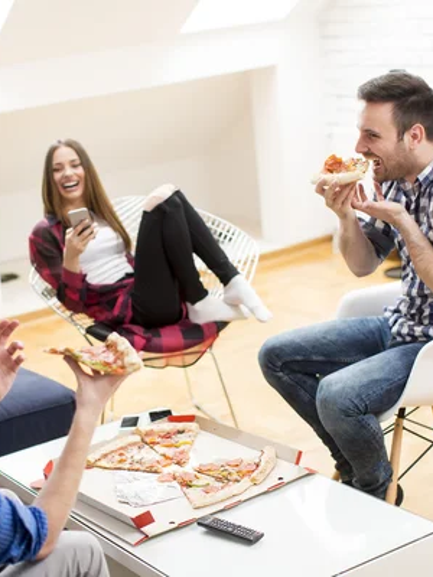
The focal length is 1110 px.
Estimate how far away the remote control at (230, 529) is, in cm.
239.5
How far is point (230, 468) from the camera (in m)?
2.693
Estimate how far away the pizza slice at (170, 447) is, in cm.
296.5
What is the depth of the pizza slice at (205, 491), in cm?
260.5
